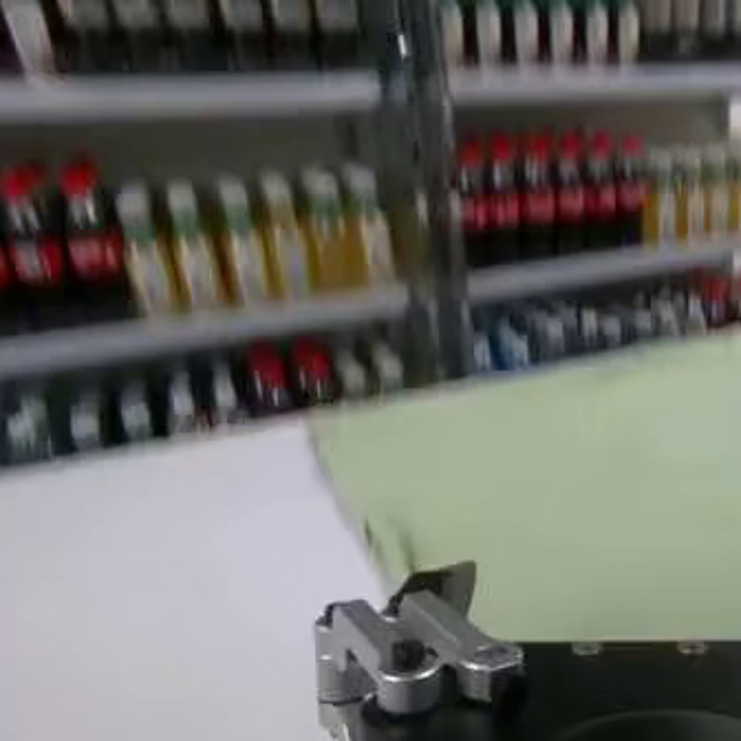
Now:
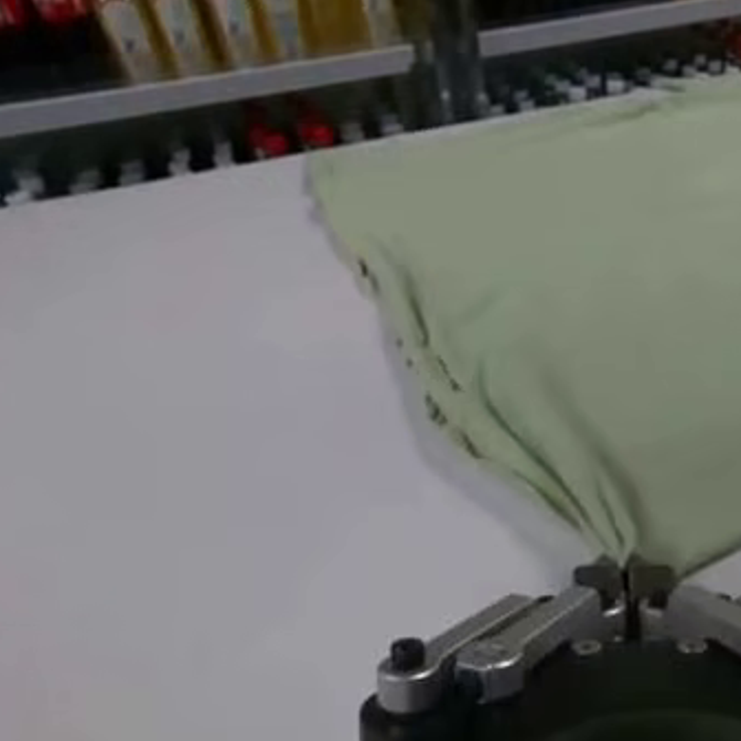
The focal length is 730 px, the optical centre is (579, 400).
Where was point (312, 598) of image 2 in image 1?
out of view
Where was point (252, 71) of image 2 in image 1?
[259, 314]
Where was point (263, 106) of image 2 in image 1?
[264, 339]
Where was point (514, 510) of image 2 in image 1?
out of view
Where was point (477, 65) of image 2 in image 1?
[465, 300]
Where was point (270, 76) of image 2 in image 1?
[275, 318]
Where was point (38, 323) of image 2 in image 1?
[54, 594]
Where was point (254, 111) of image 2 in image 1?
[256, 342]
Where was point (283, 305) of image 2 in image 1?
[288, 577]
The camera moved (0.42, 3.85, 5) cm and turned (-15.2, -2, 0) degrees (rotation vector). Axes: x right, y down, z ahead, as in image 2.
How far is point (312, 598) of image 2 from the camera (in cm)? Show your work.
In image 1: out of view, so can't triangulate
Depth by eye ≈ 24.0 cm
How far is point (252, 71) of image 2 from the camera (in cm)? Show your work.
In image 1: (259, 314)
Lens distortion: small
Corrected for the turn = (259, 314) rotated by (15.2, 2, 0) degrees = (268, 109)
Disparity in y = 109 − 71 = 38 px
Pixels from centre = 109 − 400 = -291 px
Depth = (focal length × move down − pixels from centre × move ahead) ÷ disparity = (730 × 3.85 − (-291) × 5) ÷ 38 = (2810.5 − (-1455)) ÷ 38 = 4265.5 ÷ 38 = 112.2 cm
